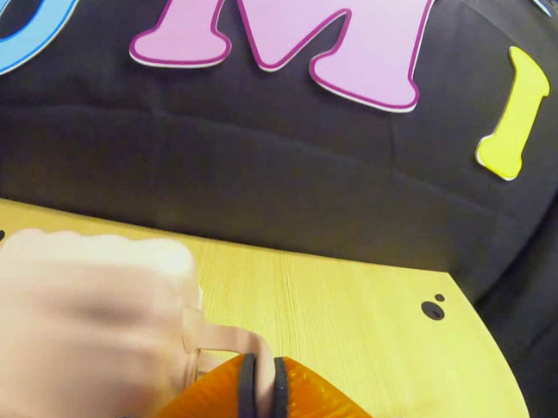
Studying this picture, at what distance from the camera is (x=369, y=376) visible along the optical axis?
305 mm

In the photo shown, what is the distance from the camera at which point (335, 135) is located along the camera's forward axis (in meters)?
0.347

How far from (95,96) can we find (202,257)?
1.109ft

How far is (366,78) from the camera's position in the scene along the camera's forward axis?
293mm

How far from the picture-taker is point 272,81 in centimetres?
29.1

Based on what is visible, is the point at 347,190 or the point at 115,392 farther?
the point at 347,190

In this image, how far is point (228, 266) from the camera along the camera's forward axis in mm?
453

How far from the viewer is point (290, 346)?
33.4 centimetres

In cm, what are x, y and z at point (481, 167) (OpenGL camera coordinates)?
(35.5, 9.2, -38.5)

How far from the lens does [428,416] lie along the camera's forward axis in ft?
0.777

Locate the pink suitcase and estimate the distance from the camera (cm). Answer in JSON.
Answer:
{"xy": [59, 341], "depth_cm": 11.3}

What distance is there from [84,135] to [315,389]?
0.409 metres

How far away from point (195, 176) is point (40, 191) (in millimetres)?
329

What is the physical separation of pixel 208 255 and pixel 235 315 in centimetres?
14.4

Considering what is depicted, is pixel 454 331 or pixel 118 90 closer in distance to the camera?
pixel 118 90

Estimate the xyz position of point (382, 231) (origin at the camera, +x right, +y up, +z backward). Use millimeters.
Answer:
(186, -43, -470)

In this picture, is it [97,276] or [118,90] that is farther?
[118,90]

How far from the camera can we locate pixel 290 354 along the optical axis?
321 millimetres
